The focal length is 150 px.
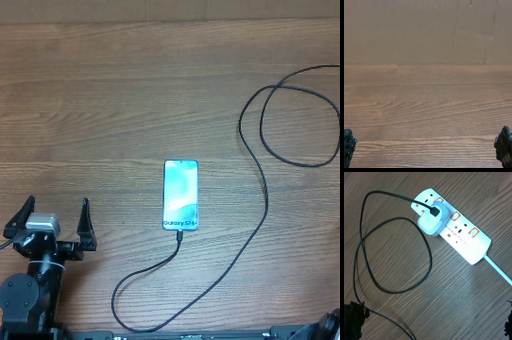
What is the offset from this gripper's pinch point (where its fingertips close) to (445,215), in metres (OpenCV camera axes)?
(0.028, -0.115, 0.206)

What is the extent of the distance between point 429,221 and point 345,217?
1.010ft

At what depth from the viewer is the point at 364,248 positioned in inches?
17.41

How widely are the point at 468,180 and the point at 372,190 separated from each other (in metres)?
0.273

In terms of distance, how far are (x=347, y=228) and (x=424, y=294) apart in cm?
31.1

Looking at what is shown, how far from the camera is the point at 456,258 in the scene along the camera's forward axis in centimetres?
34.2

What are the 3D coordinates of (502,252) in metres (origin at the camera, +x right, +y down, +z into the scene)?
(0.157, -0.008, 0.305)

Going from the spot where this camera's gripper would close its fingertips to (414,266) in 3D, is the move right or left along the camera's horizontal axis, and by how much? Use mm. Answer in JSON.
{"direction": "left", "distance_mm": 39}

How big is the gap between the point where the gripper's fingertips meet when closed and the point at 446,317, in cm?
27.3

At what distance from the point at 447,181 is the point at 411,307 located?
0.319m

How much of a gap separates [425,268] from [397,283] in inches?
3.35

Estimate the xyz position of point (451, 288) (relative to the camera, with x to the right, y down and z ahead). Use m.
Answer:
(0.053, 0.075, 0.343)

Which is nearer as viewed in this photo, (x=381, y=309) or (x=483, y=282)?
(x=483, y=282)

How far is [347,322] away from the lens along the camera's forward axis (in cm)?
8.0

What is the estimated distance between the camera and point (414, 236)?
385 mm

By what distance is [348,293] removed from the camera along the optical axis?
454 millimetres

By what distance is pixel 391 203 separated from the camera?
41.6 cm

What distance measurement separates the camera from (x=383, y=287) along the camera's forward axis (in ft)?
1.348

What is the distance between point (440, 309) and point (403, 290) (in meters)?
0.103

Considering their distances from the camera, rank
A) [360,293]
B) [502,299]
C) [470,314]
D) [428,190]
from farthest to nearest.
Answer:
[360,293] → [428,190] → [470,314] → [502,299]

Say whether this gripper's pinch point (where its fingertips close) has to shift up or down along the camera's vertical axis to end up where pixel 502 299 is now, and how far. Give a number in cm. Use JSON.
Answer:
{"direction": "down", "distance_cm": 5.5}

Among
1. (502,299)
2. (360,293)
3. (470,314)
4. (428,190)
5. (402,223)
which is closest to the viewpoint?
(502,299)

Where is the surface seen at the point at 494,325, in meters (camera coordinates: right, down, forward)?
(0.138, 0.144, 0.304)

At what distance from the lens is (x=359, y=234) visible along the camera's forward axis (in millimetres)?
452

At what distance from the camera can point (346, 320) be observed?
7.9 centimetres

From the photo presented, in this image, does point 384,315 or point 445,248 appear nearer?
point 445,248

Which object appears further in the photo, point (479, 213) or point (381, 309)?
point (381, 309)
